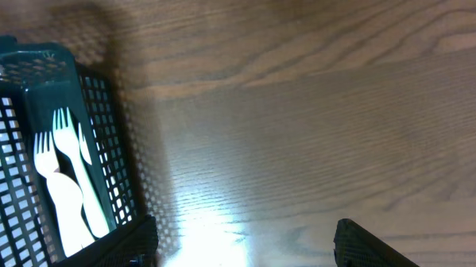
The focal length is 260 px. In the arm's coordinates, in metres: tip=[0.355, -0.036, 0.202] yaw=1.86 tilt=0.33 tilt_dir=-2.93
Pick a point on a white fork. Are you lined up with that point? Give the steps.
White fork: pixel (65, 136)
Spot straight below the gripper: (240, 153)
Gap right in the image ≈ -0.196 m
Gap up in the image ≈ 0.020 m
Image right, in the arm's axes = (cos(yaw), sin(yaw)) = (cos(1.86), sin(1.86)) = (-0.285, 0.958)
Image up, in the arm's axes = (-sin(yaw), cos(yaw)) = (-0.958, -0.285)
Move = gap right · image right + gap up · image up = -0.196 · (-0.285, 0.958) + 0.020 · (-0.958, -0.285) = (0.037, -0.193) m
Target = tip + move = (0.355, -0.036) + (0.037, -0.193) = (0.392, -0.229) m
Distance to move = √(0.037² + (-0.193)²) = 0.197 m
Lined up (within 0.02 m)? 0.197 ≥ 0.02, so no
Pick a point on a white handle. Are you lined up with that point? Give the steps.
White handle: pixel (95, 215)
Spot straight below the gripper: (240, 153)
Gap right in the image ≈ -0.171 m
Gap up in the image ≈ -0.075 m
Image right, in the arm's axes = (cos(yaw), sin(yaw)) = (cos(1.86), sin(1.86)) = (-0.285, 0.958)
Image up, in the arm's axes = (-sin(yaw), cos(yaw)) = (-0.958, -0.285)
Move = gap right · image right + gap up · image up = -0.171 · (-0.285, 0.958) + (-0.075) · (-0.958, -0.285) = (0.121, -0.142) m
Target = tip + move = (0.355, -0.036) + (0.121, -0.142) = (0.476, -0.178) m
Distance to move = √(0.121² + (-0.142)²) = 0.187 m
Lined up (within 0.02 m)? 0.187 ≥ 0.02, so no
